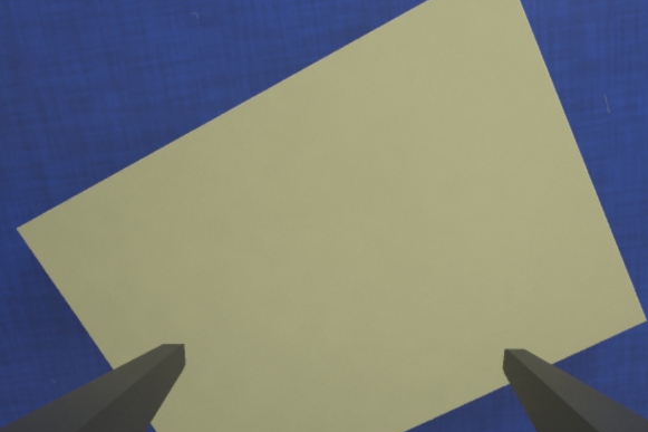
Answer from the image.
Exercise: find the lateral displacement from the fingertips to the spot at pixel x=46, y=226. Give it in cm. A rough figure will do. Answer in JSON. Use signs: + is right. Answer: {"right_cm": -14}
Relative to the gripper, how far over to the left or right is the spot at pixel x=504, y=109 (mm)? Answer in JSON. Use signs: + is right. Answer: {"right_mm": 70}
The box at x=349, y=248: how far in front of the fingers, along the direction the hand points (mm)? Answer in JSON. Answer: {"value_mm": 70}
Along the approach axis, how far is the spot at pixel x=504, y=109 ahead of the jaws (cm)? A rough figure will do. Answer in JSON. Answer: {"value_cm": 7}
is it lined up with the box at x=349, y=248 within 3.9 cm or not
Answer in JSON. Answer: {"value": true}
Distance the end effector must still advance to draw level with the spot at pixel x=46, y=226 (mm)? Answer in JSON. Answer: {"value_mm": 72}
